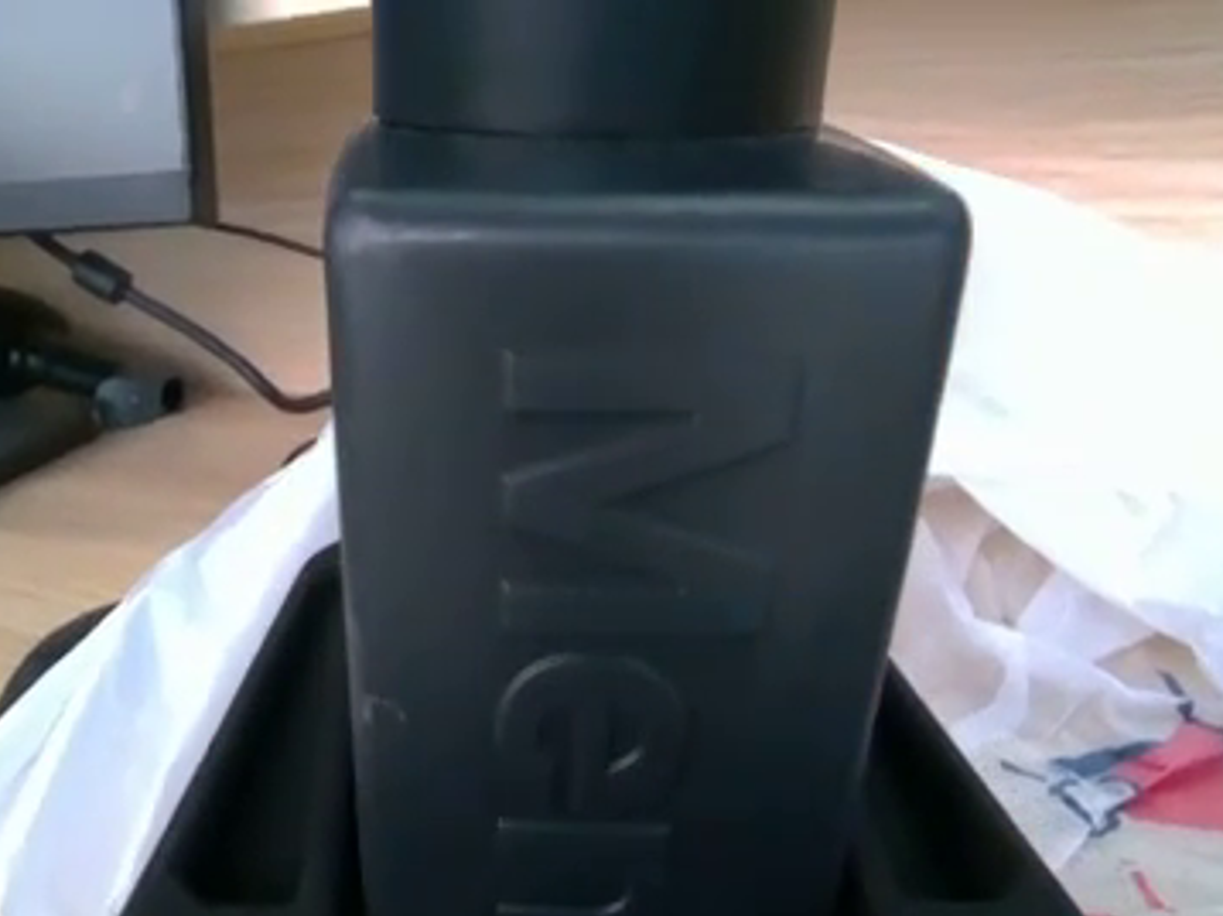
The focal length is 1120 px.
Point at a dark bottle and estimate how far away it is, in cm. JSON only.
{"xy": [643, 271], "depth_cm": 5.7}
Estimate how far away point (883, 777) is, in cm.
9.5
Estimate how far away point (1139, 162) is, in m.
0.361
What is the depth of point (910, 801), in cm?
9.3
